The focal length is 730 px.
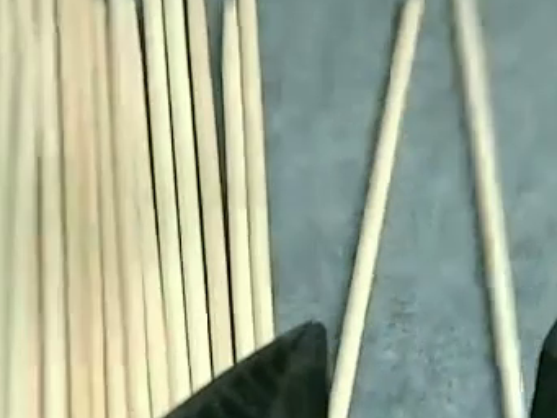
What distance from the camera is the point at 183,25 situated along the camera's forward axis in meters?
0.247

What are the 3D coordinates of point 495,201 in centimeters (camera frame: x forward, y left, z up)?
(23.6, -7.1, 0.2)

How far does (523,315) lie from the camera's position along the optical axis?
22.8 centimetres

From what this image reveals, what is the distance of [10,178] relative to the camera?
231 millimetres

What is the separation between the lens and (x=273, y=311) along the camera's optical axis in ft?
0.738

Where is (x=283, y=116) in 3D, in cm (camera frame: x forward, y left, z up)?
(23.9, -0.2, 3.0)

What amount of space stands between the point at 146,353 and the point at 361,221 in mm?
75

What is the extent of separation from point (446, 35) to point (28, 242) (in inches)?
5.85

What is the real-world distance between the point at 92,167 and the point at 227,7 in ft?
0.224

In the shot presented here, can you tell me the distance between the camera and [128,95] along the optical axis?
0.237 m

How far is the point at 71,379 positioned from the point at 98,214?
0.157ft

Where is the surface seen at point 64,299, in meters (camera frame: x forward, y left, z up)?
(0.224, 0.061, -0.026)

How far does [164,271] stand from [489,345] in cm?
10.3

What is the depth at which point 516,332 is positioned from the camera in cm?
22.7

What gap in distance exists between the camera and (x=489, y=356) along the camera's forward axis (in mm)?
225

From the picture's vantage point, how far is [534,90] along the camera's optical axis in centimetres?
24.6

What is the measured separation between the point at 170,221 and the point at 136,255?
0.56 inches

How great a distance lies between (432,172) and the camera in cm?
23.7
